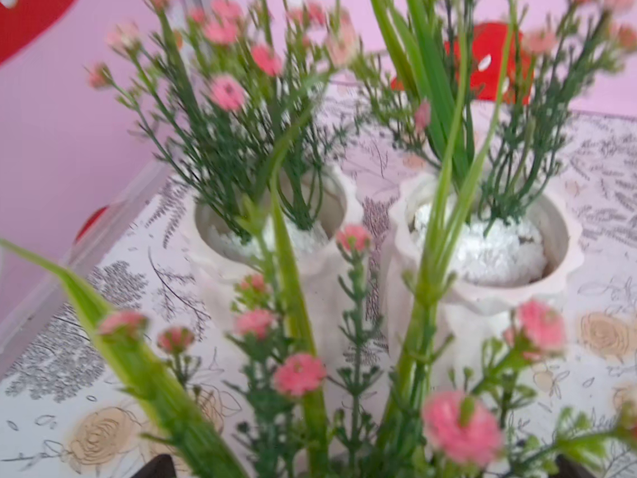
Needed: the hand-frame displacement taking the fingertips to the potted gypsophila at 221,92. left by 4.4 cm, then up by 7.8 cm, then forward by 5.8 cm
